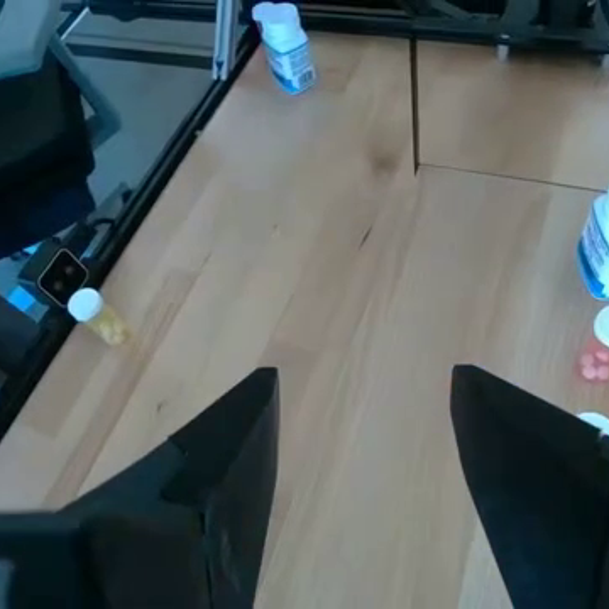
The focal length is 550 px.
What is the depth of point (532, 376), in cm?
36.7
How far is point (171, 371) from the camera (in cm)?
46.8
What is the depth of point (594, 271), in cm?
37.0
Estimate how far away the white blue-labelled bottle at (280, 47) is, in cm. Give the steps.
Physical span: about 4.6 cm
Edges: (266, 52), (306, 39)
Apparent span = sqrt((306 - 266)^2 + (52 - 39)^2) = 42 px
Distance = focal length * physical span / apparent span = 550 * 4.6 / 42 = 60.2 cm
